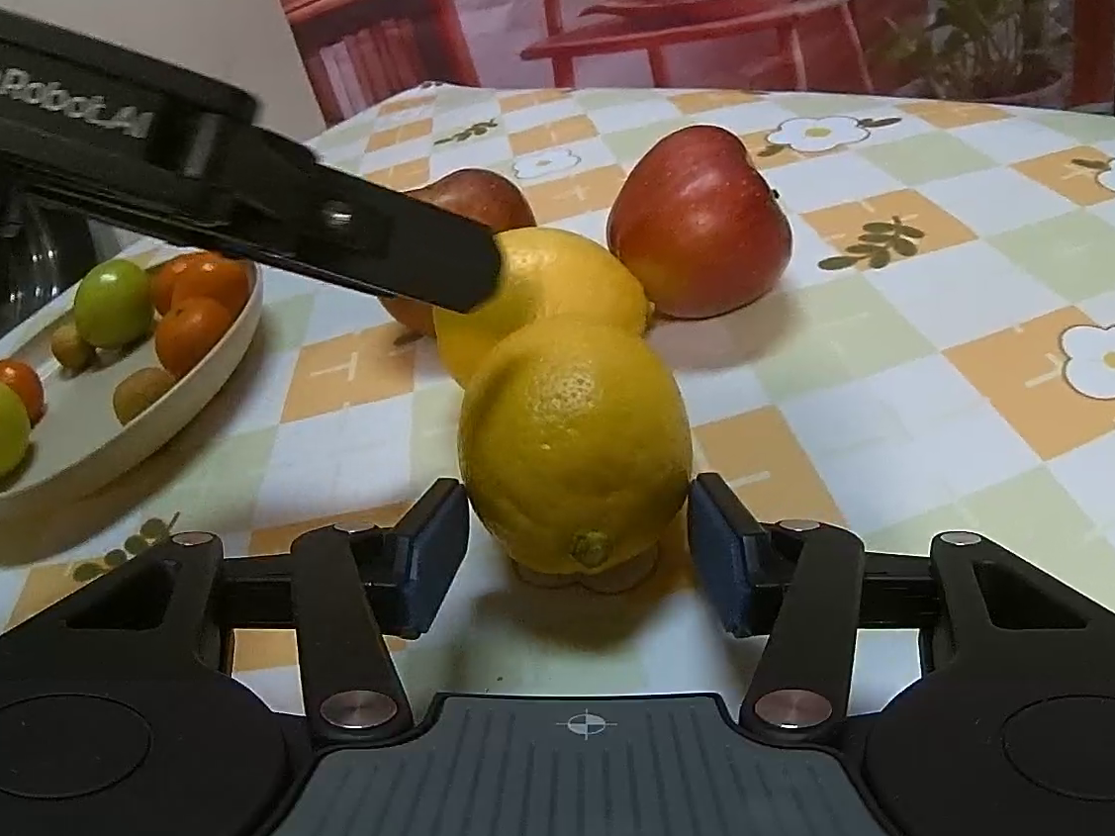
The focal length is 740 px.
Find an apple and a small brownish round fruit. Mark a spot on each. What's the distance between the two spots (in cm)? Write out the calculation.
Apple: pixel (696, 224), depth: about 21.8 cm
Small brownish round fruit: pixel (141, 389), depth: about 25.8 cm
Gap in the image plane: about 21.7 cm
Depth gap = 25.8 - 21.8 = 4.0 cm
Distance = sqrt(gap in the image plane^2 + depth gap^2) = sqrt(21.7^2 + 4.0^2) = 22.1 cm
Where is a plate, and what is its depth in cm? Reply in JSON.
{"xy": [92, 456], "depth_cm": 22.1}
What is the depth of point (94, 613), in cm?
6.5
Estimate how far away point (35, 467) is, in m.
0.270
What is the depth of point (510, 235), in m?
0.223
